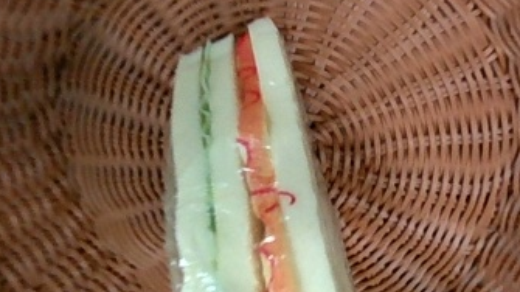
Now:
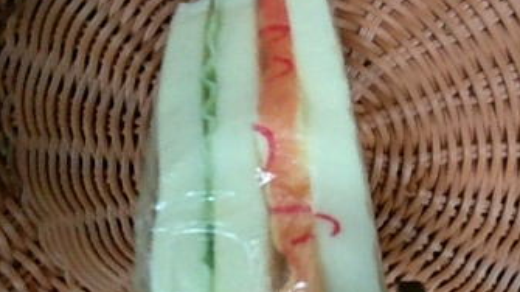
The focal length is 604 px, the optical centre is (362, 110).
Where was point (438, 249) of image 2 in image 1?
[386, 216]
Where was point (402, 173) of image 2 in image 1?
[354, 162]
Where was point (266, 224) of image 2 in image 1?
[248, 201]
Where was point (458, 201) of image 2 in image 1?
[397, 180]
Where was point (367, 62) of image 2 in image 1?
[321, 85]
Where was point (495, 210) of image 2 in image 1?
[425, 185]
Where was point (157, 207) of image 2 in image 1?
[177, 197]
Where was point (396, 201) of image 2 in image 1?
[352, 183]
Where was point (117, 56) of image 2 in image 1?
[143, 93]
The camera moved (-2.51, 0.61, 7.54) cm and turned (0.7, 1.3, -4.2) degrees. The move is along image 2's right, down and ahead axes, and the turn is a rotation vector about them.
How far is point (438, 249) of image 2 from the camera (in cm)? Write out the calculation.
Match in image 1: (386, 216)
Lens distortion: small
Without the rotation = (386, 216) rotated by (-0.7, -1.3, 4.2) degrees = (364, 225)
Shift in x = 364 − 438 = -74 px
Pixels from centre = 364 − 362 = 2 px
Depth = (focal length × move right − pixels from centre × move ahead) / shift = (604 × (-2.51) − 2 × 7.54) / (-74) = (-1516.04 − 15.08) / (-74) = -1531.12 / (-74) = 20.7 cm
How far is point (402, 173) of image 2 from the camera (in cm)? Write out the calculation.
Match in image 1: (354, 162)
Lens distortion: small
Without the rotation = (354, 162) rotated by (-0.7, -1.3, 4.2) degrees = (336, 168)
Shift in x = 336 − 402 = -66 px
Pixels from centre = 336 − 362 = -26 px
Depth = (focal length × move right − pixels from centre × move ahead) / shift = (604 × (-2.51) − (-26) × 7.54) / (-66) = (-1516.04 − (-196.04)) / (-66) = -1320 / (-66) = 20.0 cm
